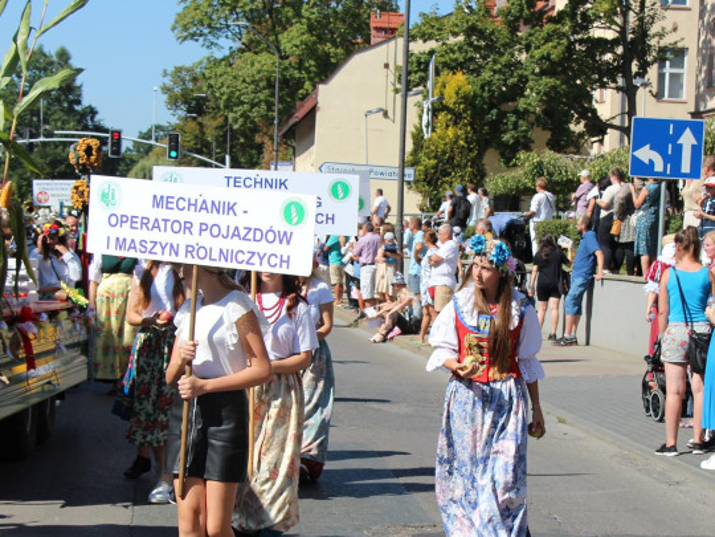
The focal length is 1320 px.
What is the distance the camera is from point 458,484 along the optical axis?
715 cm

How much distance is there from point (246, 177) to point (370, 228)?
20.5 metres

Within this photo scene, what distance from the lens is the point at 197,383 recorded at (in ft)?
17.9

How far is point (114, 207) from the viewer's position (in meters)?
6.05

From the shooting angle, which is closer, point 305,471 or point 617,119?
point 305,471

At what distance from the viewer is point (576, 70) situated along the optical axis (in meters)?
49.1

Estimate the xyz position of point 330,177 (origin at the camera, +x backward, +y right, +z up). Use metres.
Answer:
(-9.84, -0.20, 0.68)

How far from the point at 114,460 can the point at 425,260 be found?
11005 mm

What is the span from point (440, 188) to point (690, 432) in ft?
108

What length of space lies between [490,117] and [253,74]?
79.2ft

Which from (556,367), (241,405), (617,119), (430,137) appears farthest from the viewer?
(617,119)

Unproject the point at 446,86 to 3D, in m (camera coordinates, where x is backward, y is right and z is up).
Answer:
(-47.16, 3.19, 6.44)

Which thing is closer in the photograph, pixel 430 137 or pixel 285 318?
pixel 285 318

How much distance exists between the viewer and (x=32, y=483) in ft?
30.2

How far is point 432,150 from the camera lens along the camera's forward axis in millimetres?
44612

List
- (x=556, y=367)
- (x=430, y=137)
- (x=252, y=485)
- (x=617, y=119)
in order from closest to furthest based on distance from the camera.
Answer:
(x=252, y=485), (x=556, y=367), (x=430, y=137), (x=617, y=119)

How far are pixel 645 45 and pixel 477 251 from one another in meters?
43.8

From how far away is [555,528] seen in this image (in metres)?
8.36

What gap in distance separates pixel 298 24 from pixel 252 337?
66.3 m

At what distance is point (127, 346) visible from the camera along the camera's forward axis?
11035mm

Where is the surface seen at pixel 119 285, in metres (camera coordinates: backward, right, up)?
(-10.82, -1.93, -0.14)

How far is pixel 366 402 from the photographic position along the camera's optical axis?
14.4m
